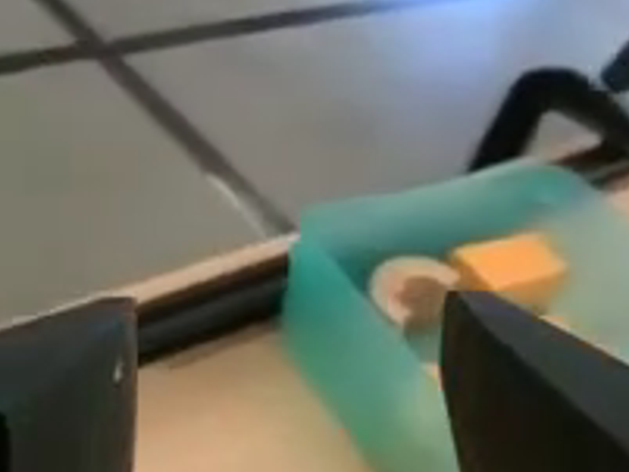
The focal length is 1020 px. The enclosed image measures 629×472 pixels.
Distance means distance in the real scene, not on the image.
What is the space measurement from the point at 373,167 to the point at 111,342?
2.15 metres

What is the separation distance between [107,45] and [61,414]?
229.8 centimetres

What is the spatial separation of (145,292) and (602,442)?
39.7cm

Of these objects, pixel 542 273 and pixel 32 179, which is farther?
pixel 32 179

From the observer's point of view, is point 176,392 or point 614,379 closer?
point 614,379

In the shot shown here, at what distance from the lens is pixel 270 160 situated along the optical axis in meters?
2.11

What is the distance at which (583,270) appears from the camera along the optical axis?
1.805 feet

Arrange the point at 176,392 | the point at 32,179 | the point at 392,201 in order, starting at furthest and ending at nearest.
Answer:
1. the point at 32,179
2. the point at 392,201
3. the point at 176,392

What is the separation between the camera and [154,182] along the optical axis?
1932 mm

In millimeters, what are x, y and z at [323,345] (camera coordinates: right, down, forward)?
(3, 47, 449)

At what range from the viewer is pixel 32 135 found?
1927 millimetres

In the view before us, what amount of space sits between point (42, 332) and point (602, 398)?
0.05 m

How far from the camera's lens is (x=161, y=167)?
198.2cm

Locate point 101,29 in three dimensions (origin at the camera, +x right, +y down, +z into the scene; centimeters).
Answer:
(-50.3, -48.6, 232.2)

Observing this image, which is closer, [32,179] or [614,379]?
[614,379]

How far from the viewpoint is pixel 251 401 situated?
448 millimetres

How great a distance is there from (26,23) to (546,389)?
7.620ft

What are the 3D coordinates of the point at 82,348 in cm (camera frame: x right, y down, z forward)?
(-2.0, 1.0, 8.8)

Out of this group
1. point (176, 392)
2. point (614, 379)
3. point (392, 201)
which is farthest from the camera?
point (392, 201)

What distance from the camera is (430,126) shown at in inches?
96.14

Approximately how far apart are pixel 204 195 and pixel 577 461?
1.89m

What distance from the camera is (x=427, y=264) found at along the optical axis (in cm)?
50.9

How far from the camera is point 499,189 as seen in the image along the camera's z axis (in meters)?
0.55
